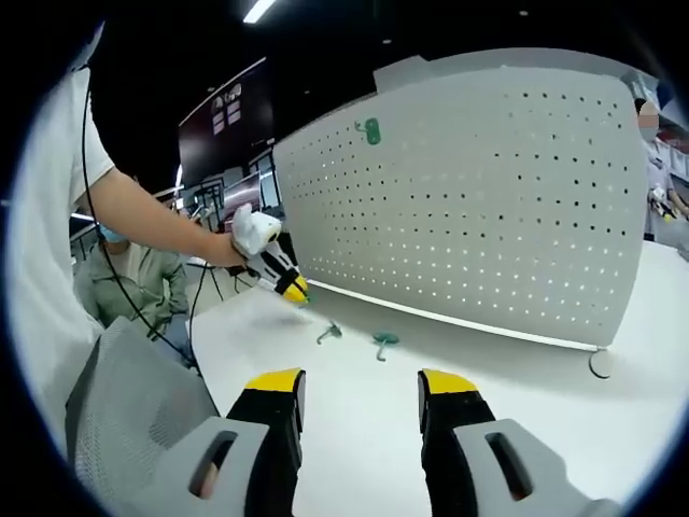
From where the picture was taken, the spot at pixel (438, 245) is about 31.8 cm away.
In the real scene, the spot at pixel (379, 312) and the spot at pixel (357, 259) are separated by 11.2 cm, point to point.
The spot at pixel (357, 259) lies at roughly 44.5 cm from the camera.
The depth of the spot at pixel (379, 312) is 42.1 cm.
